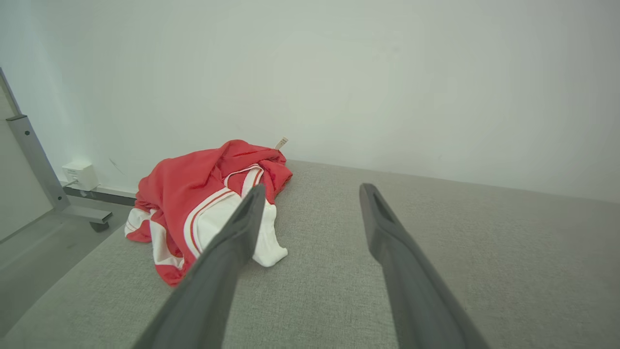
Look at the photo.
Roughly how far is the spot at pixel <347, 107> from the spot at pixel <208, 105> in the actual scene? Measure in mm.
376
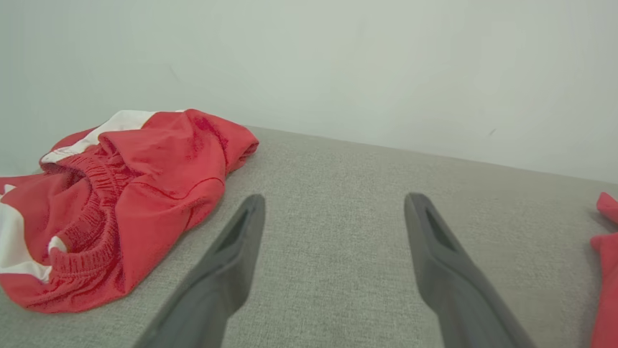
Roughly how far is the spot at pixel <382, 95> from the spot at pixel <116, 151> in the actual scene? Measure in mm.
430
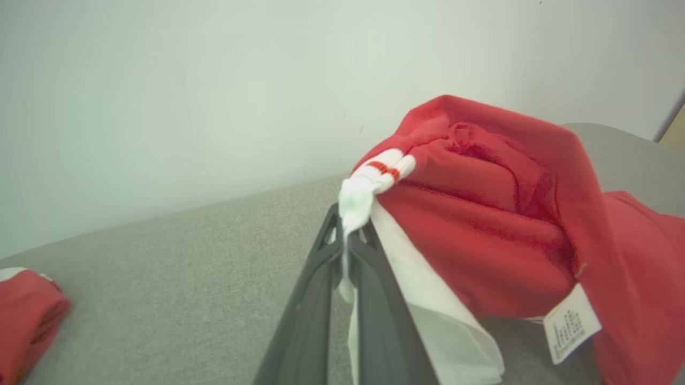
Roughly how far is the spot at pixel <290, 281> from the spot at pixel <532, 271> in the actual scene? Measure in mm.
166
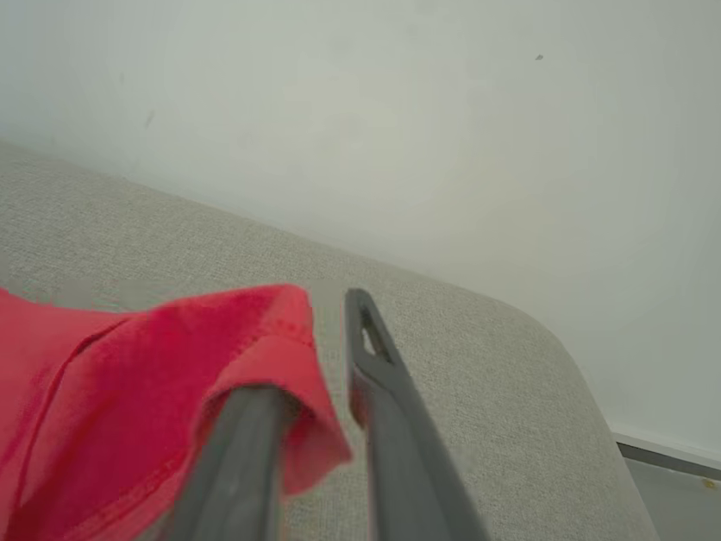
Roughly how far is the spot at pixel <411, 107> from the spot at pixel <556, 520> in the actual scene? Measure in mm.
390
